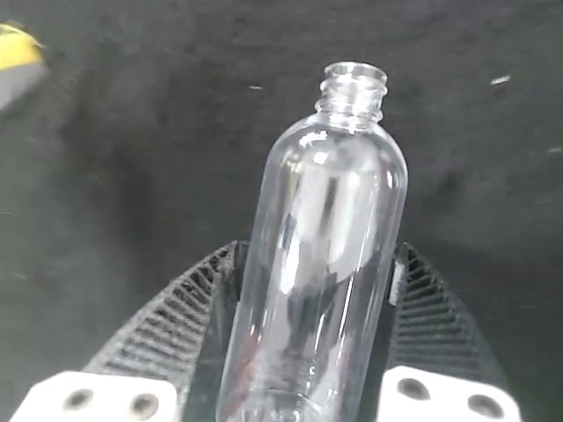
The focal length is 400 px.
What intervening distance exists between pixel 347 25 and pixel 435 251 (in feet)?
0.26

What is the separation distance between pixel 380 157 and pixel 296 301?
0.04 meters

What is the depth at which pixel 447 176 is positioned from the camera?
126 mm

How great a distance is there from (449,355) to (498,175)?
6.3 centimetres

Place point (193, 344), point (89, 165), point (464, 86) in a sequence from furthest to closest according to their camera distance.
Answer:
1. point (89, 165)
2. point (464, 86)
3. point (193, 344)

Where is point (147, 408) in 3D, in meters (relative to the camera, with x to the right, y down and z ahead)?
(-0.024, 0.038, 0.075)

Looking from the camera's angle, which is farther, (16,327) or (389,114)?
(16,327)

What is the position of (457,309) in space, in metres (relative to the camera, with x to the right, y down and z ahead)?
(0.043, 0.024, 0.096)

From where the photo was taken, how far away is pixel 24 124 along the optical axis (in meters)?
0.17

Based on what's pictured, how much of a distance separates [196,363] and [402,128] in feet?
0.31

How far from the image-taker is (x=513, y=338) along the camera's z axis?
12.0cm

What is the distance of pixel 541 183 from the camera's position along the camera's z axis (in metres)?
0.12

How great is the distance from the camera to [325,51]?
0.14m

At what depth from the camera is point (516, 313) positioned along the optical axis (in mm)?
120

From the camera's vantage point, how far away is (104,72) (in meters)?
0.16

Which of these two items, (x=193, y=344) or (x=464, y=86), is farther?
(x=464, y=86)

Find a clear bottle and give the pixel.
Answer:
[325, 229]

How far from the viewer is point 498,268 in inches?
4.78
